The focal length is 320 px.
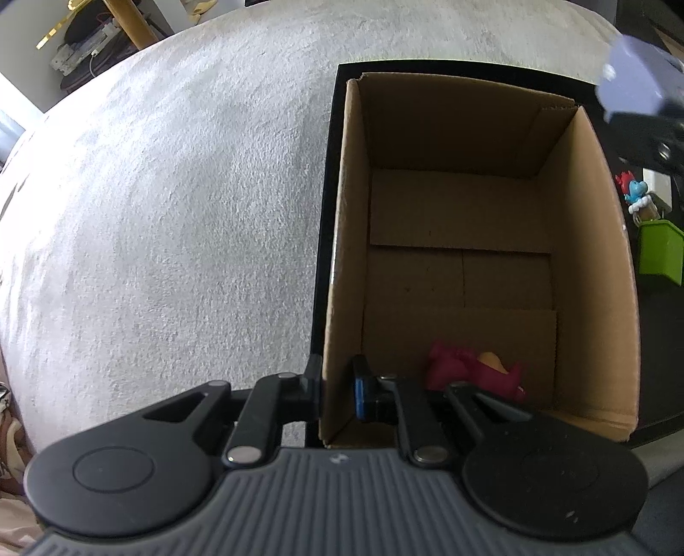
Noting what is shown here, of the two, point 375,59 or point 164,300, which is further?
point 375,59

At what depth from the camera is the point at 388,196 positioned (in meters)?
0.222

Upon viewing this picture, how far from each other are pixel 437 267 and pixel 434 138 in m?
0.088

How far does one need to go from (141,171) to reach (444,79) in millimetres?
342

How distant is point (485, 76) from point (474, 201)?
0.487ft

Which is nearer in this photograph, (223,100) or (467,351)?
(467,351)

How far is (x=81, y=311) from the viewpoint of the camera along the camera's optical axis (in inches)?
10.91

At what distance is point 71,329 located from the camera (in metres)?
0.275

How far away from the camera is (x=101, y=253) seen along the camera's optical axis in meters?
0.291

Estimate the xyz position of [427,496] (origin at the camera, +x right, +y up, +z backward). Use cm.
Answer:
(1.6, -3.7, -4.6)

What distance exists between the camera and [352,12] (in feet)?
1.171

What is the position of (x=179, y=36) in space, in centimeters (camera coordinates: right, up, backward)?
(-33.6, 52.9, -45.6)

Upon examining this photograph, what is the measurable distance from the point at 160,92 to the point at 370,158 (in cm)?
41.0

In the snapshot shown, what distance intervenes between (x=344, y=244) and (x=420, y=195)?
107mm

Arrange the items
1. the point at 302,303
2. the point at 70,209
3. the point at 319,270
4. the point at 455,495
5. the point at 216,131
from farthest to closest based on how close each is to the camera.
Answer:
the point at 70,209 > the point at 216,131 > the point at 302,303 > the point at 319,270 > the point at 455,495

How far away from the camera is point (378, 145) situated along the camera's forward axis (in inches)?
8.05

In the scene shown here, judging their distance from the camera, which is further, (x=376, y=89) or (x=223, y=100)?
(x=223, y=100)

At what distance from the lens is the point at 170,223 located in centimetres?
27.3

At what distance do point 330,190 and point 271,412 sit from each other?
17.2cm

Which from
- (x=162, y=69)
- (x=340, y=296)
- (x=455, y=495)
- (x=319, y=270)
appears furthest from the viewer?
(x=162, y=69)

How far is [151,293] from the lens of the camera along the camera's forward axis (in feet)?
0.845

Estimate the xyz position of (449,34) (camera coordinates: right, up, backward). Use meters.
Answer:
(0.149, 0.336, -0.305)

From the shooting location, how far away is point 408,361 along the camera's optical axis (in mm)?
192
